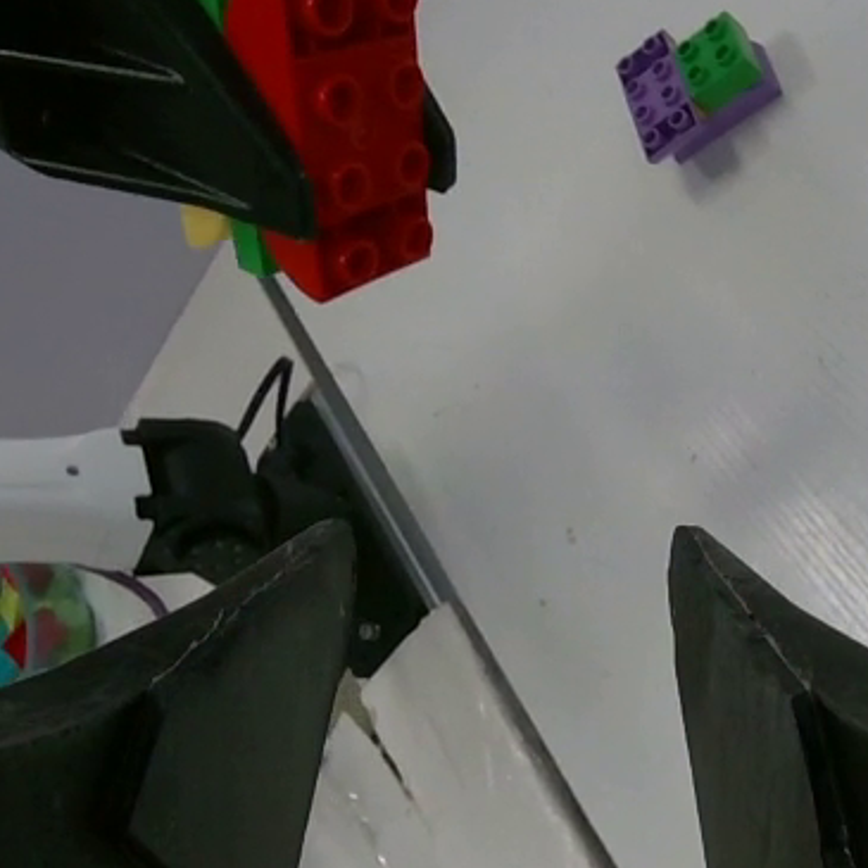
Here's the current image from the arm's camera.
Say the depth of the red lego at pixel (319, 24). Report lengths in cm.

About 16.3 cm from the camera.

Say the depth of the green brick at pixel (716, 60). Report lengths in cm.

About 43.5 cm from the camera.

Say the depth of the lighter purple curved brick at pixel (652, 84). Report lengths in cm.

About 46.2 cm from the camera.

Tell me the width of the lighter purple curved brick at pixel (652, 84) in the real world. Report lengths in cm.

roughly 3.2 cm

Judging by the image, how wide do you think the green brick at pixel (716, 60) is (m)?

Looks like 0.033 m.

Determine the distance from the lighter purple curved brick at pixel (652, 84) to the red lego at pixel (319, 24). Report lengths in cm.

Estimated: 32.9 cm.

